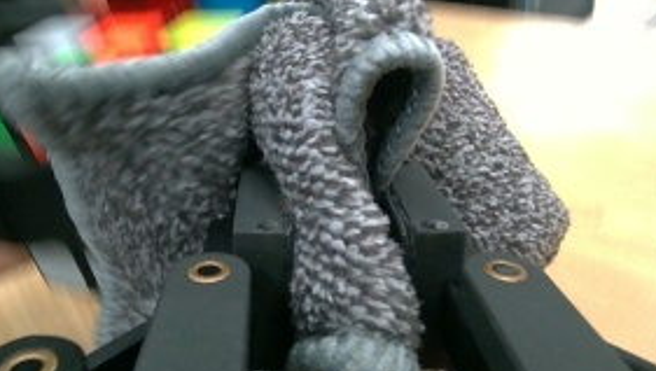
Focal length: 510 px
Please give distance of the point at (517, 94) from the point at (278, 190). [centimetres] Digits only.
36.0

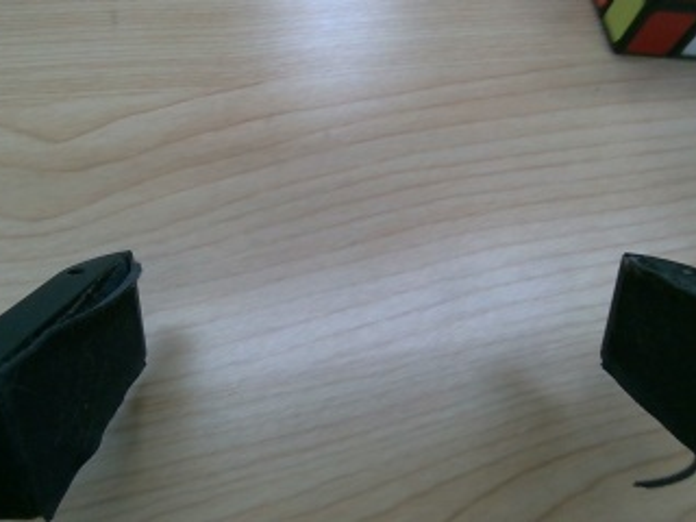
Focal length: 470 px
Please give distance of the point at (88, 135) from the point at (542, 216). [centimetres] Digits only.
12.6

